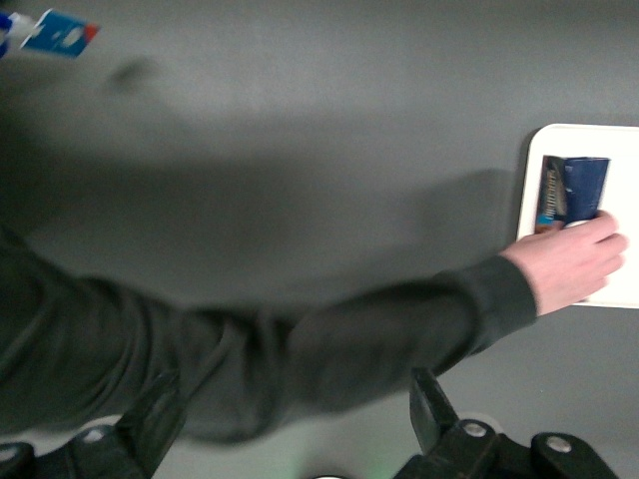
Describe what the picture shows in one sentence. A person's dark-sleeved arm reaches across a grey surface to a dark blue item on a white tray, with black gripper jaws along the bottom edge and part of a blue, white and red item in the top-left corner.
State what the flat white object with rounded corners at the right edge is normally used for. Holding or carrying items
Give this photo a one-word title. Reaching
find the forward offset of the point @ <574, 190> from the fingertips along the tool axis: 25.2 centimeters.
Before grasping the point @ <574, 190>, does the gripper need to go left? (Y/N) N.
